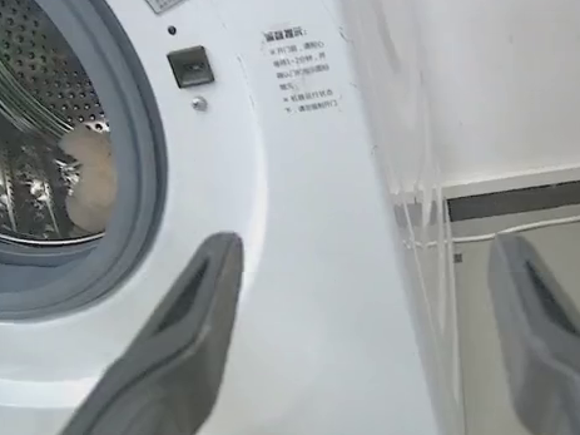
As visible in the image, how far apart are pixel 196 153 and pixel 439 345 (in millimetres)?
248

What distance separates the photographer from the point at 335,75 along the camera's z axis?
0.322 meters

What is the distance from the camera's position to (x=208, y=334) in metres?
0.090

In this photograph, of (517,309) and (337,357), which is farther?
(337,357)

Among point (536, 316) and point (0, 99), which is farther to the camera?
point (0, 99)

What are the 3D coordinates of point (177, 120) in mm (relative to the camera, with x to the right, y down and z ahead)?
(-68, -59, 380)

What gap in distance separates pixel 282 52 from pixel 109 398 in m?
0.265

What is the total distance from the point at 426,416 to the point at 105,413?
0.414 metres

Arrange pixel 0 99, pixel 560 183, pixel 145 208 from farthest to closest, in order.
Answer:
pixel 560 183
pixel 0 99
pixel 145 208

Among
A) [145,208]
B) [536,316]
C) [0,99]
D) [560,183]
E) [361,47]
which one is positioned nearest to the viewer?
[536,316]

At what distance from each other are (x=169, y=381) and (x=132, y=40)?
0.308m

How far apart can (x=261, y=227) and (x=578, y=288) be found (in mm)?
562

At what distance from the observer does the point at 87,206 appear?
0.655 metres

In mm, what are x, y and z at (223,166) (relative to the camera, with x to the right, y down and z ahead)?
(-41, -32, 388)

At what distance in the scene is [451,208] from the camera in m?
0.957

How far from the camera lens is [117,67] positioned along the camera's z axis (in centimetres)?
36.4

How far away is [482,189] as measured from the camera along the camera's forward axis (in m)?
0.926

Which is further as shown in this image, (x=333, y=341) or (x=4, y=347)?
(x=4, y=347)

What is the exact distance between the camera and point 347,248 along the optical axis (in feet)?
1.248

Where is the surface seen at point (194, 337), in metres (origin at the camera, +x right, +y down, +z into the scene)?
(-0.013, 0.017, 0.088)

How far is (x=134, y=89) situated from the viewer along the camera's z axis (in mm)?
372

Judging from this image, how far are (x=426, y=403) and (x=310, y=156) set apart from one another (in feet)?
0.707

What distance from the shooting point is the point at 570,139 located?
859 mm
